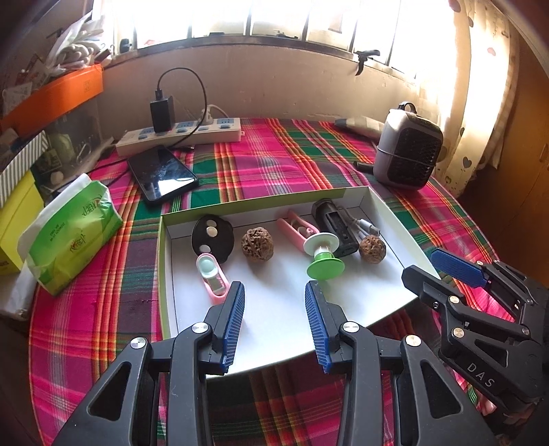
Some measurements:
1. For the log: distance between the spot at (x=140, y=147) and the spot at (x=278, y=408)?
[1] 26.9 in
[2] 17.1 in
[2]
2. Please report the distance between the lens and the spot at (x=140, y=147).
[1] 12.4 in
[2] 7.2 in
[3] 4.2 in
[1]
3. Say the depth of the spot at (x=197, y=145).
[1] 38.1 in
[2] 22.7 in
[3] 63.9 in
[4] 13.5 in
[4]
